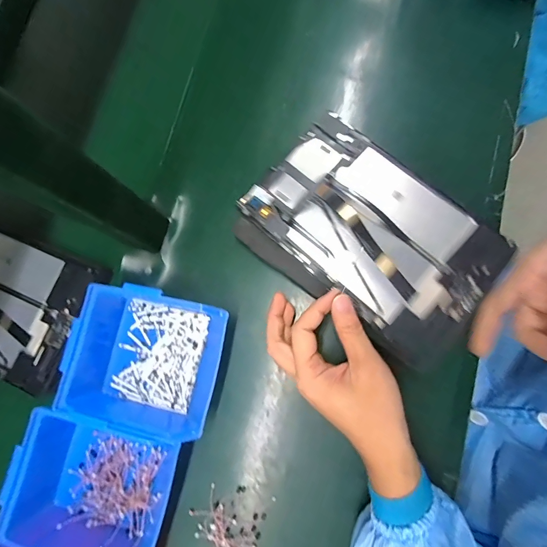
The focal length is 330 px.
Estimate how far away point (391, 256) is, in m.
0.319
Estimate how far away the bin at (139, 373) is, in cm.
32.7
